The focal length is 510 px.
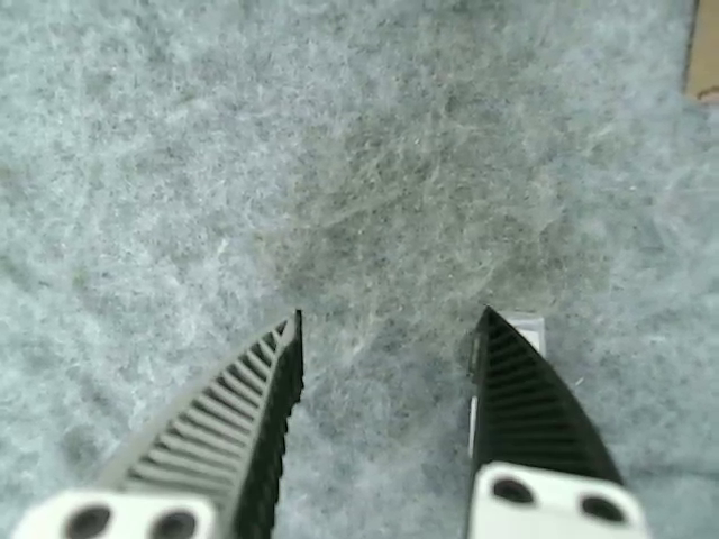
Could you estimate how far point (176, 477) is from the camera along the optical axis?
8.0 cm

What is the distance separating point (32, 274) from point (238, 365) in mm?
72

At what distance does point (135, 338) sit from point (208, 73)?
2.88 inches

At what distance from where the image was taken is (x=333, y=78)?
0.132 m

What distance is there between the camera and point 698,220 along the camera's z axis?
0.449ft

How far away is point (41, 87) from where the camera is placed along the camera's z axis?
0.432 ft

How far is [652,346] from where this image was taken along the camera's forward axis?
0.140 meters

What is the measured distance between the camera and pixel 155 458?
84 mm

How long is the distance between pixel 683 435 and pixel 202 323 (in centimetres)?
13.8

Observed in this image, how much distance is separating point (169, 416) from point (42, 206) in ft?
0.256

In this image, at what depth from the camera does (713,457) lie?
0.473 feet

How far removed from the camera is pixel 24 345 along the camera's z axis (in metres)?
0.139

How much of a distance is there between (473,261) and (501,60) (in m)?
0.053

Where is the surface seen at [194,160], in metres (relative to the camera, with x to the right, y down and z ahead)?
(-0.043, -0.030, 0.134)

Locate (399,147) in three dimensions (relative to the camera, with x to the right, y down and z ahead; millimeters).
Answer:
(11, -33, 134)

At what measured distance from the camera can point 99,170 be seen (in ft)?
0.440

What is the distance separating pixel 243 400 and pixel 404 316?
0.054 meters

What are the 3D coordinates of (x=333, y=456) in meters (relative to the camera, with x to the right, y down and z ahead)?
(-0.007, 0.052, 0.142)

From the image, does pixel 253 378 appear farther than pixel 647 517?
No
